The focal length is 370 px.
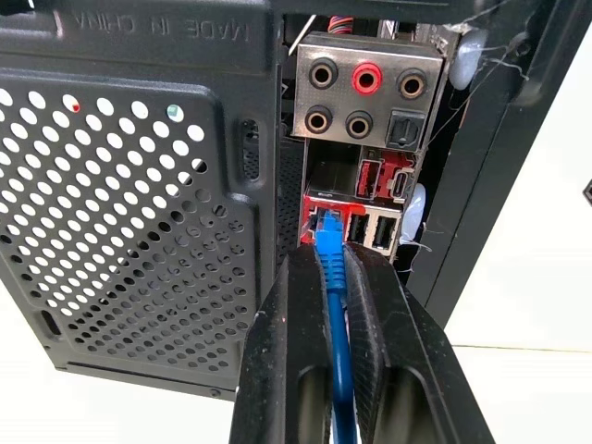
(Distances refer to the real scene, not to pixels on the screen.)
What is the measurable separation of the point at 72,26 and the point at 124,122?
0.03m

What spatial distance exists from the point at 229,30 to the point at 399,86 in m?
0.04

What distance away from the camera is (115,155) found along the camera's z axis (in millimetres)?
111

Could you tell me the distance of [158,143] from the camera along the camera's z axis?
0.350 ft

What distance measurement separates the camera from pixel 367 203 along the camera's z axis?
11.4cm

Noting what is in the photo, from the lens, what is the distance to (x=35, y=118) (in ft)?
0.35

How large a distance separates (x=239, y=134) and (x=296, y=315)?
0.195 feet

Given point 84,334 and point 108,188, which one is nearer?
point 108,188

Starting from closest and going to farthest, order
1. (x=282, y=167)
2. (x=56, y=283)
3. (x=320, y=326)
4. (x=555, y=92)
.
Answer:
1. (x=320, y=326)
2. (x=555, y=92)
3. (x=282, y=167)
4. (x=56, y=283)

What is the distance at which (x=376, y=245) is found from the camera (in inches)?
4.93

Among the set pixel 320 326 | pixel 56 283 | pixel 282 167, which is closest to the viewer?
pixel 320 326

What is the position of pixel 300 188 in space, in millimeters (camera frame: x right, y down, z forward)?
(3, -11, 120)

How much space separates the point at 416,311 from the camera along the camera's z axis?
0.07 meters

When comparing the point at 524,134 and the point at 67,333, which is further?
the point at 67,333

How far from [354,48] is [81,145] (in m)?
0.08

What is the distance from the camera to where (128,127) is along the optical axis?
104 mm

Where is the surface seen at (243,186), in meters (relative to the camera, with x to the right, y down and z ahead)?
(-0.015, -0.011, 0.113)

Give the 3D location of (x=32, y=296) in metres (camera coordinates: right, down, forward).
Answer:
(-0.114, 0.033, 0.158)

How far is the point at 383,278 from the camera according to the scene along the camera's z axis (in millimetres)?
72

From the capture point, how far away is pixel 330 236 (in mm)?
103

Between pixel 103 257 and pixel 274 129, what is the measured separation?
3.40 inches

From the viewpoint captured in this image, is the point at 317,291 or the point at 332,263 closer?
the point at 317,291

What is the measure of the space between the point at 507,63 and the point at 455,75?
1.1 centimetres
